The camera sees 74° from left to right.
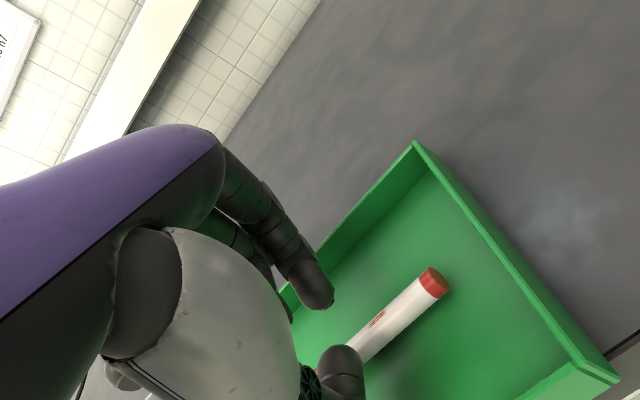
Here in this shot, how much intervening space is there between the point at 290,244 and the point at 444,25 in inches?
10.08

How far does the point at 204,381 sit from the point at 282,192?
0.40 metres

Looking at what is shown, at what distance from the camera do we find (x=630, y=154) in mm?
205

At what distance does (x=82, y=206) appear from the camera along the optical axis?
11.3 cm

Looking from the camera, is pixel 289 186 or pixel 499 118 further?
pixel 289 186

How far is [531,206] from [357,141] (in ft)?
0.71

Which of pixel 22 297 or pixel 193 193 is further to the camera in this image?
pixel 193 193

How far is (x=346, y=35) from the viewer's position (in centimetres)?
58.5

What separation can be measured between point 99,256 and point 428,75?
1.092 feet

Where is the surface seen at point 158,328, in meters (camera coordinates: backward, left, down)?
(-0.120, 0.045, 0.036)

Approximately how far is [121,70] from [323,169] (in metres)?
0.48

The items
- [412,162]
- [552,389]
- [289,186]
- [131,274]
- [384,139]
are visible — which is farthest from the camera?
[289,186]

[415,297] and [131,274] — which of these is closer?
[131,274]

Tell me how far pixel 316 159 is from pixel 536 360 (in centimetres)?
33.3

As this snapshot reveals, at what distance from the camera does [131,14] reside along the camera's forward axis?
2.394ft

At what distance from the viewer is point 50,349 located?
0.09 m

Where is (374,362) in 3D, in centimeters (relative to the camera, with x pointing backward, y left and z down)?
(-27.3, -3.5, 10.4)

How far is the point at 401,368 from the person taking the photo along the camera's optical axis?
254 mm

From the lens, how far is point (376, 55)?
18.92 inches

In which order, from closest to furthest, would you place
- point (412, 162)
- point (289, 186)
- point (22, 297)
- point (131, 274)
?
point (22, 297) → point (131, 274) → point (412, 162) → point (289, 186)

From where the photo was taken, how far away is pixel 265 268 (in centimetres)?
26.7

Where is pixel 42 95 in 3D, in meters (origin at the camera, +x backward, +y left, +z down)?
(-0.780, 0.507, -0.191)

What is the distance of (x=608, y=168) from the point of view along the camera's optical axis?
21.1 cm
